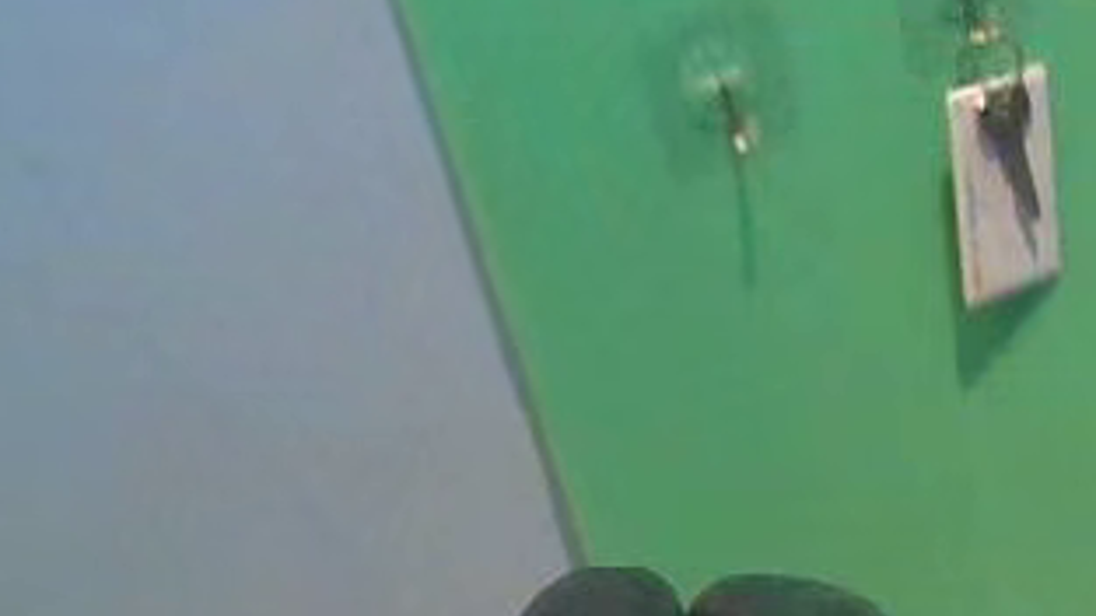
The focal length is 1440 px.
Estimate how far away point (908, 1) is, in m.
0.501
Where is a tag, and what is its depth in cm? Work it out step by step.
Pixel: (999, 117)
Edge pixels: (995, 78), (1013, 291)
Size in the image = √((1013 - 995)² + (291 - 78)²) = 214 px
True size ≈ 8.0 cm
Depth = focal length × true size / size in the image = 1440 × 8.0 / 214 = 53.8 cm
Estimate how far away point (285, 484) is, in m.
0.508
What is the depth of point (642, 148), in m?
0.501
